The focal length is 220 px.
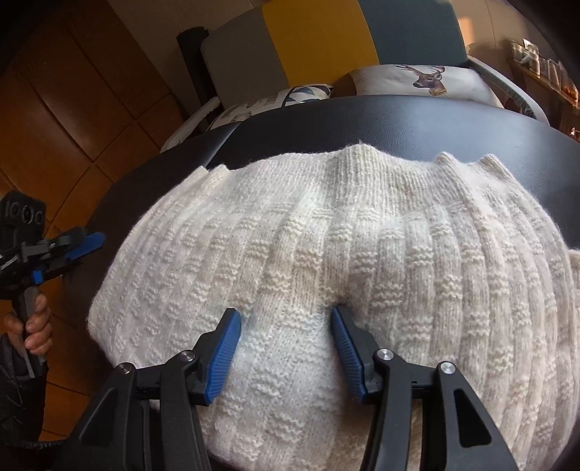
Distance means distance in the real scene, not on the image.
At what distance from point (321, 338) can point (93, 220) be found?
1.039 metres

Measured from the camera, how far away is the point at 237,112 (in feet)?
2.334

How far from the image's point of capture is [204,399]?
6.0cm

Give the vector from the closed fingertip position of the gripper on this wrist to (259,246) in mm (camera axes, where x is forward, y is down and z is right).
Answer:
(22, -41, -19)

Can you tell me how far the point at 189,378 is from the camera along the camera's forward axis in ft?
0.219

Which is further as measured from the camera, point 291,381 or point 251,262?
point 251,262

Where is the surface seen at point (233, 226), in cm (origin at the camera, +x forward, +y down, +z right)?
(17.4, -2.1, -4.1)

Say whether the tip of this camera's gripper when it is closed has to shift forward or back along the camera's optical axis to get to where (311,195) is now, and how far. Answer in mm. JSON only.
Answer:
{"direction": "forward", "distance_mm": 44}

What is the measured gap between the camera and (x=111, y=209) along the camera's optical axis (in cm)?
58.3

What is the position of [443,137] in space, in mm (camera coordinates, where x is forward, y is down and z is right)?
(199, -146, 199)

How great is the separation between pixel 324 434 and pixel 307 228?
0.404 feet

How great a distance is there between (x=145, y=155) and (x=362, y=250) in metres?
1.386

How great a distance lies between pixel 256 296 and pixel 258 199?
96 millimetres

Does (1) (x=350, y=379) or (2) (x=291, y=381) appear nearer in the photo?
(1) (x=350, y=379)

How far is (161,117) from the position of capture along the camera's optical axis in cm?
106.5

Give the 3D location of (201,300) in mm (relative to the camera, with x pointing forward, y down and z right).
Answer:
(144, 32, -57)

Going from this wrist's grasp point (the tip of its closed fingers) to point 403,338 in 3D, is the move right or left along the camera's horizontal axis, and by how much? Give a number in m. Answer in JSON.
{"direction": "right", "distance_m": 0.058}

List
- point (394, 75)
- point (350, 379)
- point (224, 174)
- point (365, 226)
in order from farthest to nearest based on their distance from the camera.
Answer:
point (394, 75) > point (224, 174) > point (365, 226) > point (350, 379)

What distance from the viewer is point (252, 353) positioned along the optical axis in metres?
0.110

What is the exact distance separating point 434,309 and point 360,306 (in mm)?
41

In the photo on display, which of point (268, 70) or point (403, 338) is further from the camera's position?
point (268, 70)

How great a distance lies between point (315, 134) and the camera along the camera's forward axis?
0.289 m

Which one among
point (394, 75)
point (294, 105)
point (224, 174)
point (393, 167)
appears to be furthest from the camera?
point (394, 75)

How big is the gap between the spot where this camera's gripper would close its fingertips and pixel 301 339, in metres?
0.022

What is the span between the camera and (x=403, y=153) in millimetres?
208

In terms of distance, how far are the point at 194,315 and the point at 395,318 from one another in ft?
0.407

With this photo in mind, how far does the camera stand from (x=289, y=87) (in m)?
0.749
